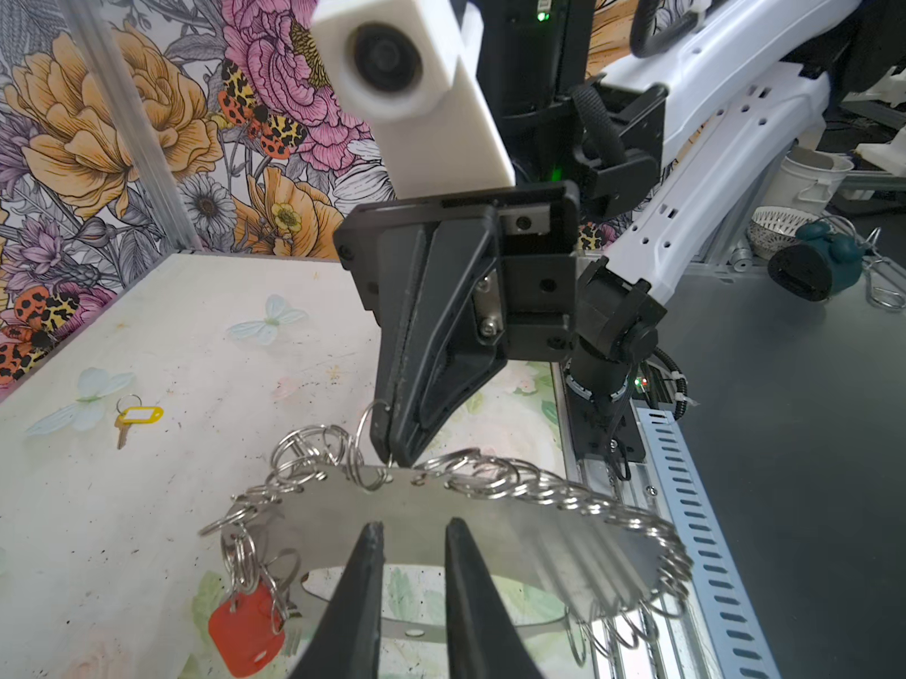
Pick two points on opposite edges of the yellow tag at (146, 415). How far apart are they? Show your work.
Actual span ~ 5.5 cm
Edge pixels: (119, 415), (162, 415)
Apparent span = 162 - 119 = 43 px
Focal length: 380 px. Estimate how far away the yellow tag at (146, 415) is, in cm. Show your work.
Depth = focal length * actual span / apparent span = 380 * 5.5 / 43 = 48.6 cm
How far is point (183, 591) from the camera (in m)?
0.33
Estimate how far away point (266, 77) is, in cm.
61.5
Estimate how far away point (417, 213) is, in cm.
15.2
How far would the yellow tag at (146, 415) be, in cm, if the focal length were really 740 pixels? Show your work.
Depth = focal length * actual span / apparent span = 740 * 5.5 / 43 = 94.7 cm
